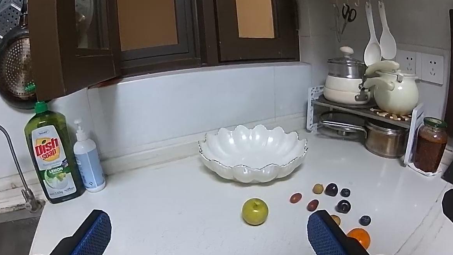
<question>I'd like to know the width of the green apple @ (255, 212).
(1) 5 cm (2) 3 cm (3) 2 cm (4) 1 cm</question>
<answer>1</answer>
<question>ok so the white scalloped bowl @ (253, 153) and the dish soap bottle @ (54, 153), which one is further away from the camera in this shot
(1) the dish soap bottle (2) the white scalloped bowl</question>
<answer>2</answer>
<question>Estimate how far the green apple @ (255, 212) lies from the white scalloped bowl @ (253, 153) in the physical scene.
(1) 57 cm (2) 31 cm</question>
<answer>2</answer>
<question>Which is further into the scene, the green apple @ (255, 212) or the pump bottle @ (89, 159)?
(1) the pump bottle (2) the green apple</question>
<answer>1</answer>
